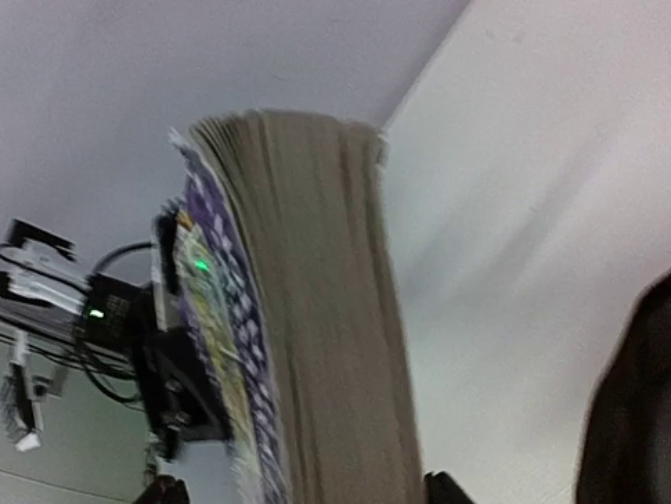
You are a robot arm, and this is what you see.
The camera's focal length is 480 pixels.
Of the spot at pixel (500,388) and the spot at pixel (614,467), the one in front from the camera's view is the spot at pixel (614,467).
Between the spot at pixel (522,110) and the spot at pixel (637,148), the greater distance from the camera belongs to the spot at pixel (522,110).
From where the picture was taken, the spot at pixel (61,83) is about 57.6 cm away.
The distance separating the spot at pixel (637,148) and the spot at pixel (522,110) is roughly 16.7 cm.
